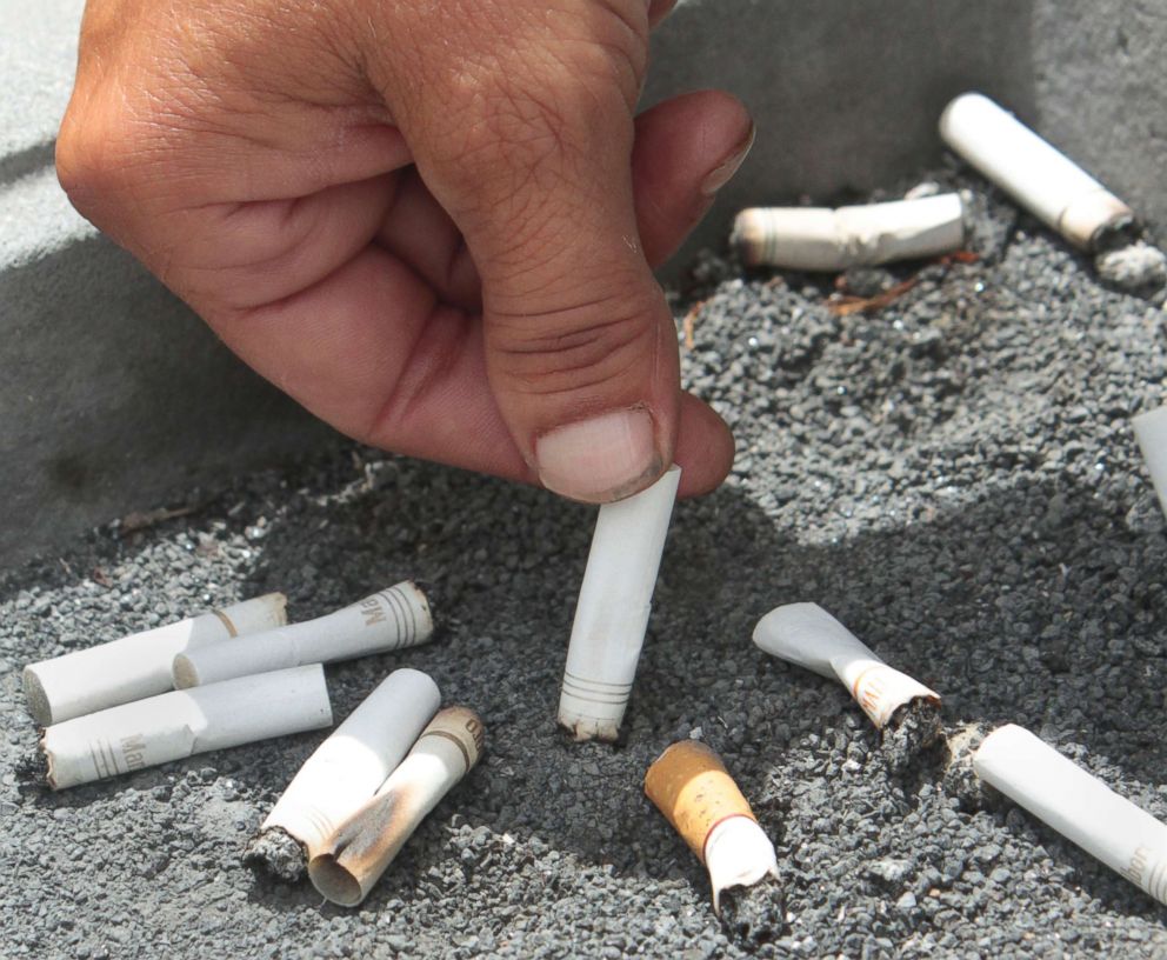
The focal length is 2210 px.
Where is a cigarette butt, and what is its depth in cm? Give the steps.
Location: (185, 725)
Edges: (46, 758), (326, 692)
Size in pixels = √((326 - 46)² + (758 - 692)²) = 288 px
Physical size ≈ 3.1 cm
Depth = focal length · physical size / size in pixels = 2210 · 3.1 / 288 = 23.8 cm
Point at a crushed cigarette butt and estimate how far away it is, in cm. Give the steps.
Location: (849, 233)
Edges: (729, 240), (967, 224)
Size in pixels = √((967 - 729)² + (240 - 224)²) = 239 px
Physical size ≈ 3.2 cm
Depth = focal length · physical size / size in pixels = 2210 · 3.2 / 239 = 29.6 cm
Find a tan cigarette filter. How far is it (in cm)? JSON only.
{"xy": [694, 792], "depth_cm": 22.3}
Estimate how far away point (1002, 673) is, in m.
0.240
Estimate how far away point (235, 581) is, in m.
0.265
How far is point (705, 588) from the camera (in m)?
0.258
